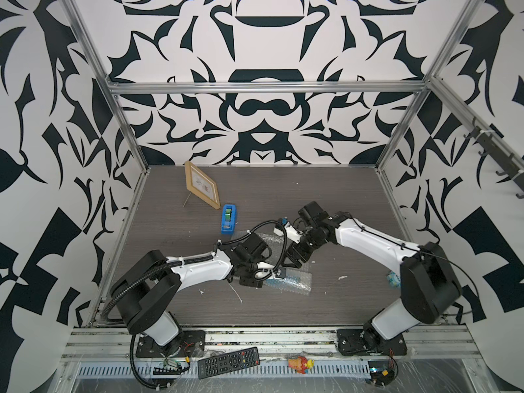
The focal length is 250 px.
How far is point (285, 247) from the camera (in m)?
0.74
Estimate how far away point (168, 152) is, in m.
1.20
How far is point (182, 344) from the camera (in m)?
0.75
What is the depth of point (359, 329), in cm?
77.4
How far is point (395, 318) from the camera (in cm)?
57.3
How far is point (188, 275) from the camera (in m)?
0.50
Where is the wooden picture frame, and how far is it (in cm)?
(199, 183), 102.2 cm
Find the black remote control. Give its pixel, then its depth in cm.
(237, 359), 71.7 cm
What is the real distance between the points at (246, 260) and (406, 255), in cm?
38.0
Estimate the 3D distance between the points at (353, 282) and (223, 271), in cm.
52.5
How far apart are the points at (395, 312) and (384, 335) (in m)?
0.11
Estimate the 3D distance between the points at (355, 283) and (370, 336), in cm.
22.8
